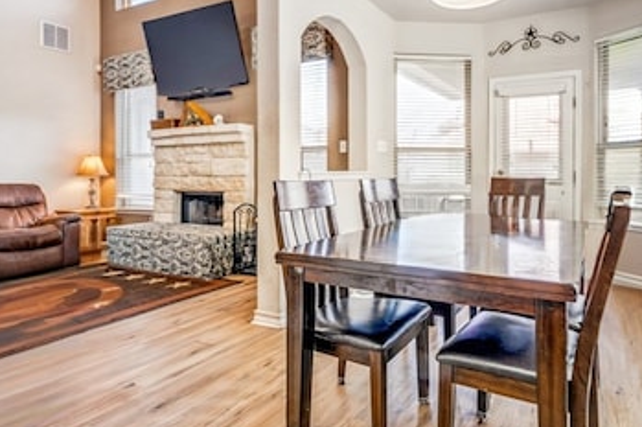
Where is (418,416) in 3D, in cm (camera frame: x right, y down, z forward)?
(45, 86, 196)

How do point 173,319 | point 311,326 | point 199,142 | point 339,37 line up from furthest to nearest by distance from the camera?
point 199,142
point 339,37
point 173,319
point 311,326

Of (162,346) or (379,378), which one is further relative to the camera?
(162,346)

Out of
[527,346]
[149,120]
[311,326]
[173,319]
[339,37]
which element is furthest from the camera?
[149,120]

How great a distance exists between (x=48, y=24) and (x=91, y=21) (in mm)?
550

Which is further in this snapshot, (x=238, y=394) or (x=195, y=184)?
(x=195, y=184)

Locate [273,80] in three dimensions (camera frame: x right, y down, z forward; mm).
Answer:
(-301, -945, 3072)

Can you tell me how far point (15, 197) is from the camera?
17.7 ft

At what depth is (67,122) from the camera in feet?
20.2

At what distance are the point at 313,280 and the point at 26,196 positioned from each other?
16.4 feet

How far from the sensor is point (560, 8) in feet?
12.6

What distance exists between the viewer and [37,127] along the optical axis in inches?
232

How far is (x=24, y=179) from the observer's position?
19.2ft

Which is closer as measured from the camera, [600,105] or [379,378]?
[379,378]

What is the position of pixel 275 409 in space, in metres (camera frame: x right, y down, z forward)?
(-0.17, 0.84, 2.11)

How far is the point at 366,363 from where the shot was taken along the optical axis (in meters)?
1.66

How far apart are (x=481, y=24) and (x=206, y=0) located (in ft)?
10.5

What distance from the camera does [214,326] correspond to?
3241 mm

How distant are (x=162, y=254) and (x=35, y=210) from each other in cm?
177

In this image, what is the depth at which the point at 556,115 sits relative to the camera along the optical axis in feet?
13.2

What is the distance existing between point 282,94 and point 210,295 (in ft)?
6.12

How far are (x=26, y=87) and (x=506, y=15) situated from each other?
221 inches

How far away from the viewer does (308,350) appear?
1.77 metres
